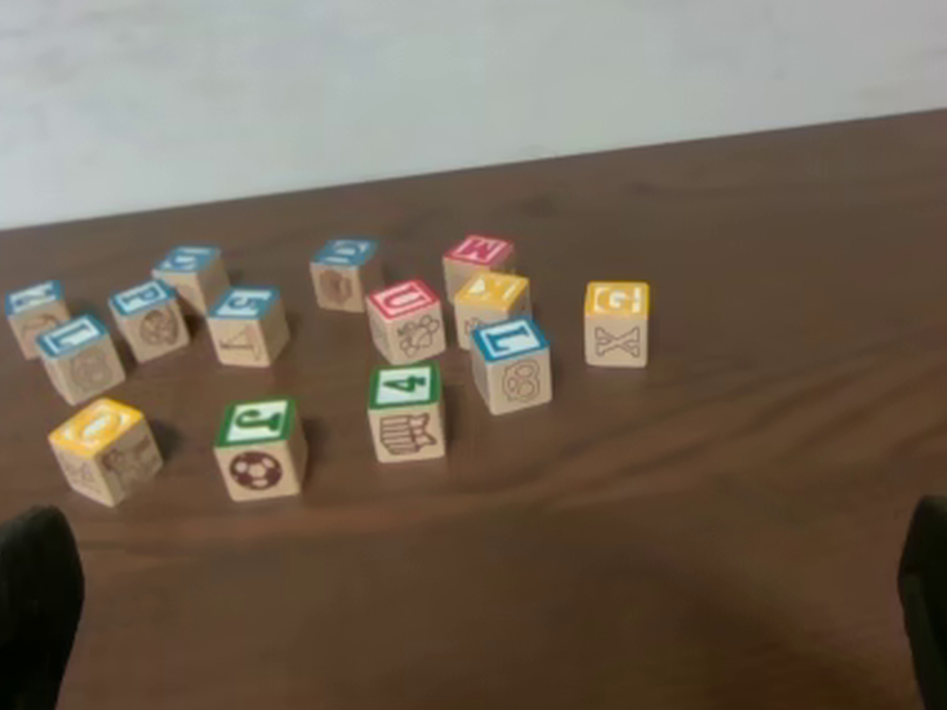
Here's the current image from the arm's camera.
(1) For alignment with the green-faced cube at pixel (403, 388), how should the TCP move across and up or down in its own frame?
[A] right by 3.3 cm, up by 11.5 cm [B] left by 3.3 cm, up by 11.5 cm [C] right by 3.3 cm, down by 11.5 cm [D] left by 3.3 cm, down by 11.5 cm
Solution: [D] left by 3.3 cm, down by 11.5 cm
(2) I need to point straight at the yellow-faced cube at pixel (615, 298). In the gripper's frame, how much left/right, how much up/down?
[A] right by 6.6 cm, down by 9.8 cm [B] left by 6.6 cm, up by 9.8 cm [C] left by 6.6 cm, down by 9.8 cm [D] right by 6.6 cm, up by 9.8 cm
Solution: [A] right by 6.6 cm, down by 9.8 cm
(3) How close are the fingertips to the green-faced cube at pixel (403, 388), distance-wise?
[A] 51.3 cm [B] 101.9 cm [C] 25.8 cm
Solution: [C] 25.8 cm
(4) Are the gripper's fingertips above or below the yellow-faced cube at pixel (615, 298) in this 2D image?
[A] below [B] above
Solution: [A] below
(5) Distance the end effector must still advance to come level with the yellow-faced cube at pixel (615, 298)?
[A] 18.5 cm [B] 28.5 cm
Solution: [B] 28.5 cm
